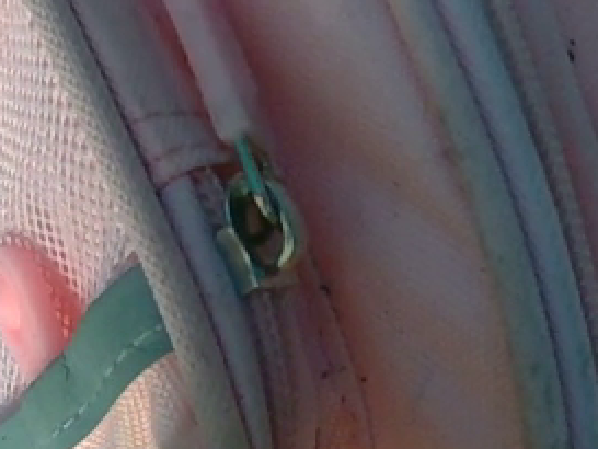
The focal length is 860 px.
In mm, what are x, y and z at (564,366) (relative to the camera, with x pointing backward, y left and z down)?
(-103, -31, 17)

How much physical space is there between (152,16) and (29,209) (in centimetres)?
2.8

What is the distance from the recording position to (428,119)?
100mm

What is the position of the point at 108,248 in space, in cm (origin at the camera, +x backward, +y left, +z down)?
(-9.4, 2.1, 0.3)

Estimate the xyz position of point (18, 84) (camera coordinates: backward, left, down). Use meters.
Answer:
(-0.100, 0.034, -0.017)

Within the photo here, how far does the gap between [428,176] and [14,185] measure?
0.166ft

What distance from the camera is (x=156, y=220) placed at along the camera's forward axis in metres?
0.090

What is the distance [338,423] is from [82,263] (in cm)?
3.6

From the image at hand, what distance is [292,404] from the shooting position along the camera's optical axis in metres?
0.095

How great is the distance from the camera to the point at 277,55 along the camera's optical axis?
10.6cm

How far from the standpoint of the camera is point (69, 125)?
0.095 metres

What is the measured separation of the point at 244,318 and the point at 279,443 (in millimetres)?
14

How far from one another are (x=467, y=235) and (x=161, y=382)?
39mm

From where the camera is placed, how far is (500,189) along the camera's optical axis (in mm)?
100

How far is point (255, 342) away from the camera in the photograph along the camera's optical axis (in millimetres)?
90

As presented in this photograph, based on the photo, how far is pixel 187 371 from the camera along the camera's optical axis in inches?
3.40

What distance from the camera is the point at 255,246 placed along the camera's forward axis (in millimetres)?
91
